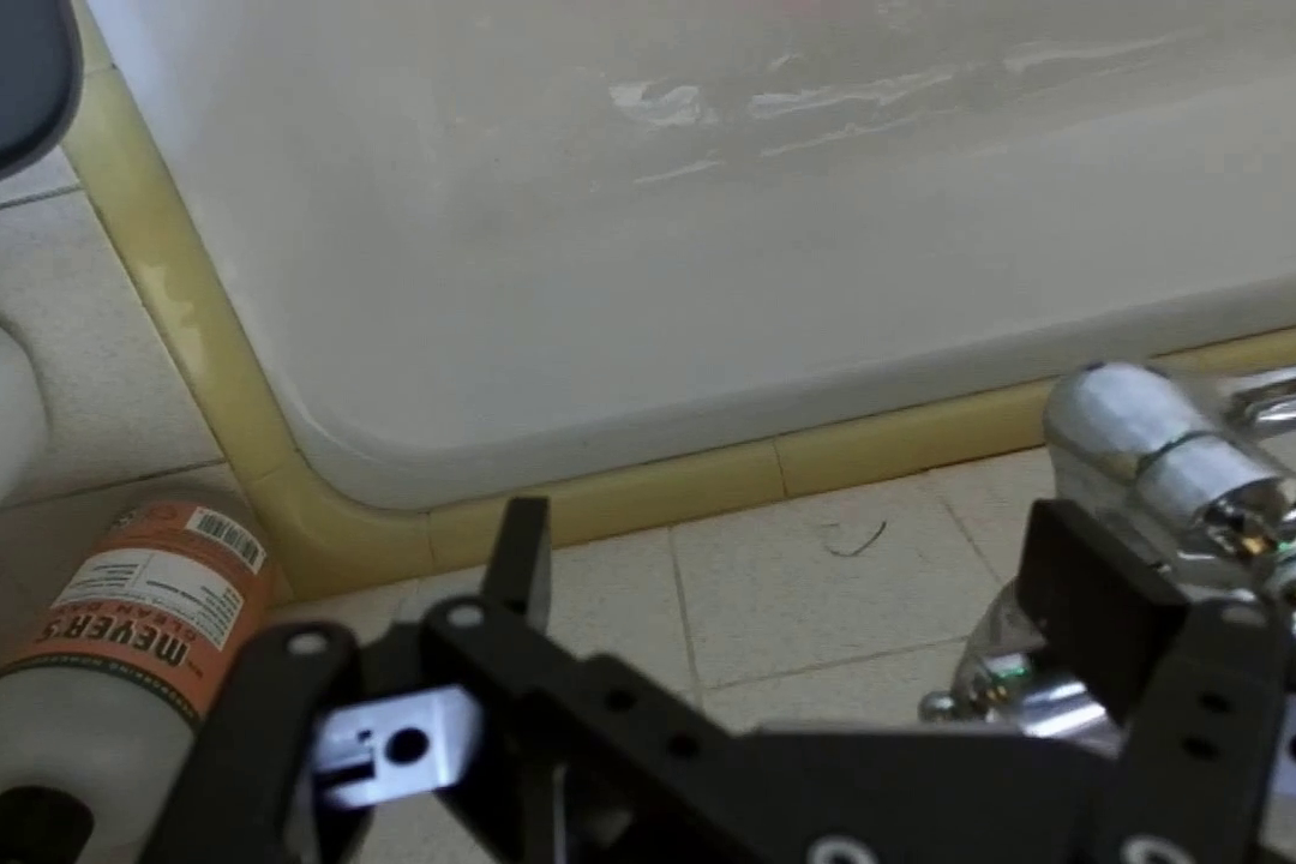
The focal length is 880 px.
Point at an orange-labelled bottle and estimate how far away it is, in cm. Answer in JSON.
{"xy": [143, 613], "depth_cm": 28.3}
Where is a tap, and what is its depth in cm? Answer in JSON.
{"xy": [1174, 455], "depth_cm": 18.4}
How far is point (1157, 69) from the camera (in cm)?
45.0
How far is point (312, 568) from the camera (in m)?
0.373
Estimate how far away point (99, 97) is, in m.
0.282
